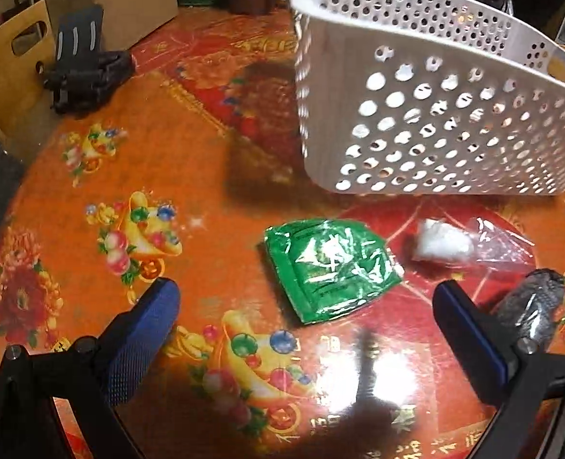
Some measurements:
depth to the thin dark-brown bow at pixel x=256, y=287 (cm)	Thin dark-brown bow not visible
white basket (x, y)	x=436, y=114
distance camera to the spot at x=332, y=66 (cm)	11
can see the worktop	Yes
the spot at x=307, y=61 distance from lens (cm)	13
